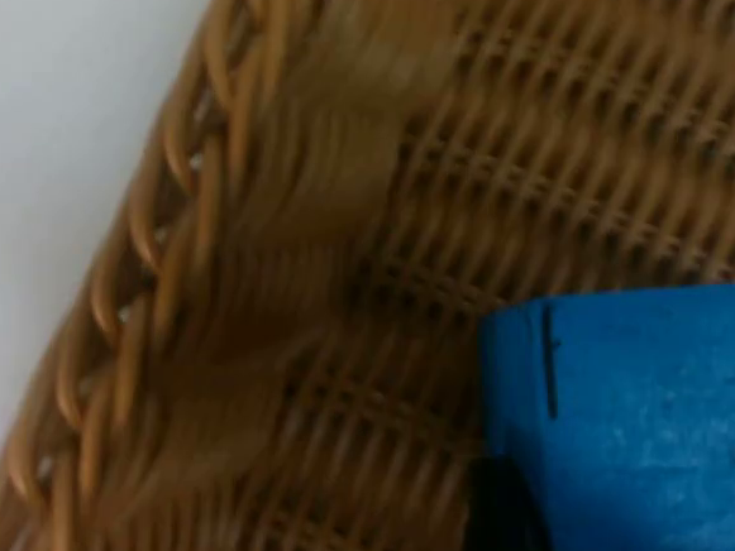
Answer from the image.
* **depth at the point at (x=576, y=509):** 9.0 cm
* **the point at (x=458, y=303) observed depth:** 16.4 cm
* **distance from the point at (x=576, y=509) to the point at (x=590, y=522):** 0.2 cm
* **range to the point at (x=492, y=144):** 16.4 cm
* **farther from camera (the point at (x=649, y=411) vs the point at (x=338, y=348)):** the point at (x=338, y=348)
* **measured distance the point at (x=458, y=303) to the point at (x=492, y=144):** 3.4 cm
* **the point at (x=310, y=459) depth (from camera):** 17.1 cm
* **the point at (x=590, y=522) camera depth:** 9.0 cm
